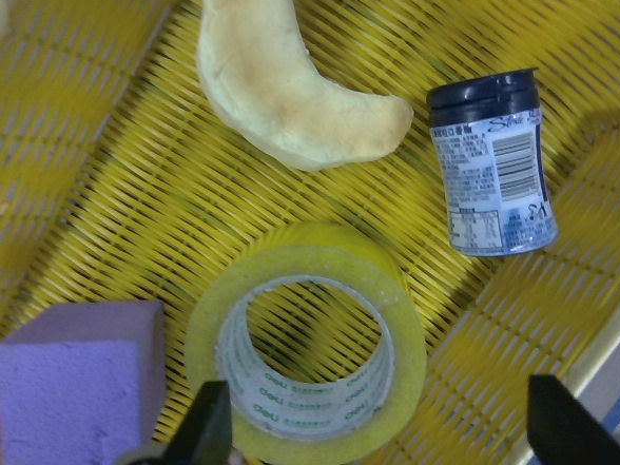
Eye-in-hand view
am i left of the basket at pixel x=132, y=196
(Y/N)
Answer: N.
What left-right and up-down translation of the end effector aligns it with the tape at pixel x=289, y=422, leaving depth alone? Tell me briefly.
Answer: Roughly 37 mm to the left and 51 mm down.
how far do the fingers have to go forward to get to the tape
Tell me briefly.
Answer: Still 72 mm.
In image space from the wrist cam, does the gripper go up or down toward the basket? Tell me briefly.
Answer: Up from the camera's view.
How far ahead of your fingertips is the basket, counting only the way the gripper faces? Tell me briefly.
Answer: I'd say 105 mm.
